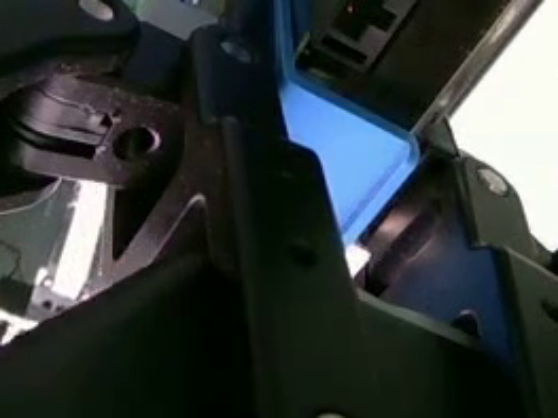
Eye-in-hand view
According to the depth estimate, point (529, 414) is 84 millimetres from the camera.
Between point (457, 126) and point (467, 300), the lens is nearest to point (467, 300).
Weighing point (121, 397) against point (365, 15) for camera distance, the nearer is point (121, 397).
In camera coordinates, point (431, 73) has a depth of 140 millimetres.
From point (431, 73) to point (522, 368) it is 64 millimetres.
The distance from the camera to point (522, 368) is 90 millimetres.
